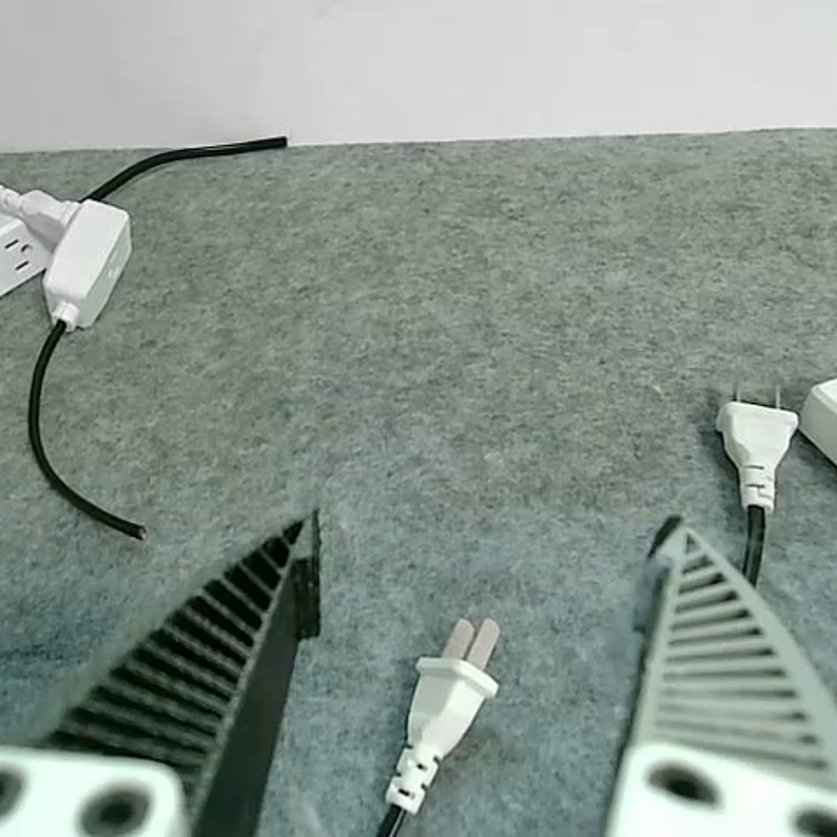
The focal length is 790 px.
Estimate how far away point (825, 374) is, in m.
0.289
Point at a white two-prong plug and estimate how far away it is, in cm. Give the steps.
Position in the image: (454, 687)
Edge pixels: (396, 768), (493, 623)
Size in the image = √((493 - 396)² + (768 - 623)²) = 174 px
Physical size ≈ 4.5 cm
Depth = focal length × physical size / size in the image = 790 × 4.5 / 174 = 20.4 cm
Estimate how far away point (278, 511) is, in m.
0.266
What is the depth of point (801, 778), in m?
0.073
